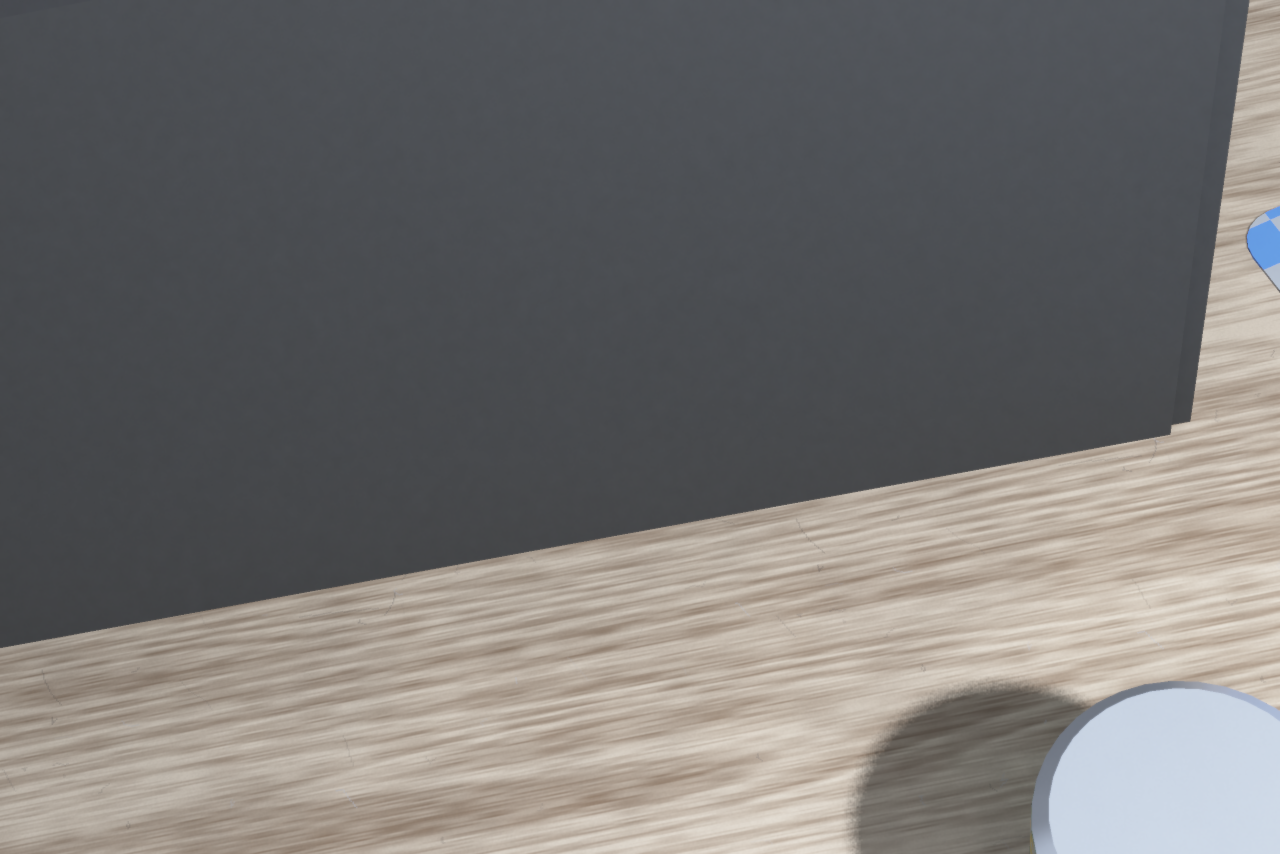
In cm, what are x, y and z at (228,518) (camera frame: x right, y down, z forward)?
(-12.6, 2.8, 65.8)

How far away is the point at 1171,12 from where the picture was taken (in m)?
0.527

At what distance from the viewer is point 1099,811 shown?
0.508 metres

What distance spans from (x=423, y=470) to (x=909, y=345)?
15.1cm

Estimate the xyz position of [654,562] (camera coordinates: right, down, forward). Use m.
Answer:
(0.005, 0.043, 0.689)

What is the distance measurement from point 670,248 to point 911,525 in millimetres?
154

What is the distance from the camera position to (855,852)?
626mm

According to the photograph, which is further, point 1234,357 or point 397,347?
point 1234,357

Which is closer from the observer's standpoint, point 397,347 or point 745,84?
point 745,84

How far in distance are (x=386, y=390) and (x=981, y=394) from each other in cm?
18.1

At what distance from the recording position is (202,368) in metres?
0.595

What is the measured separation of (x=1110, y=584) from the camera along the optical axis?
0.662 m

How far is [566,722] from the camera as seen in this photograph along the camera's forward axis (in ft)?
2.172

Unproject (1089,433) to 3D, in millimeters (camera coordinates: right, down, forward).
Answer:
(143, 2, 682)

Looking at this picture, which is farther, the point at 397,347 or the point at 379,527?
the point at 379,527

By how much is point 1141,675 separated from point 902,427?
0.104 metres

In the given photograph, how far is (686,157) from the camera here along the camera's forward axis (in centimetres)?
54.8

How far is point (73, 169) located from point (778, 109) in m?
0.174

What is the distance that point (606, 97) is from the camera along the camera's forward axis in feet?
1.725

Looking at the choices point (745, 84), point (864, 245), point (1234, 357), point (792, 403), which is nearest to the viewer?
point (745, 84)

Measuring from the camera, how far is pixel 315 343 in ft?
1.942

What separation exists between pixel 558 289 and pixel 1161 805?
0.684ft

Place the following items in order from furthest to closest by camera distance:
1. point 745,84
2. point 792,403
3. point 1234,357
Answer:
point 1234,357 > point 792,403 > point 745,84
